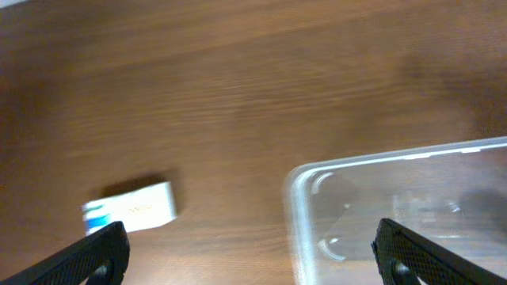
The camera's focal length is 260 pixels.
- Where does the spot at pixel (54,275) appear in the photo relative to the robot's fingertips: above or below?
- The spot at pixel (54,275) appears below the robot's fingertips in the photo.
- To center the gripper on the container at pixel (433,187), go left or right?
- I'd say right.
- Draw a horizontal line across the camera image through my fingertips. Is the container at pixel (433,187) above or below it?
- In the camera image, the container at pixel (433,187) is above the fingertips.
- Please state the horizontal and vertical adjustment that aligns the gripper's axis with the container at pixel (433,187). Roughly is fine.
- It's 20 cm right and 9 cm down.
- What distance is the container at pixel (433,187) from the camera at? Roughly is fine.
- It's about 28 cm away.
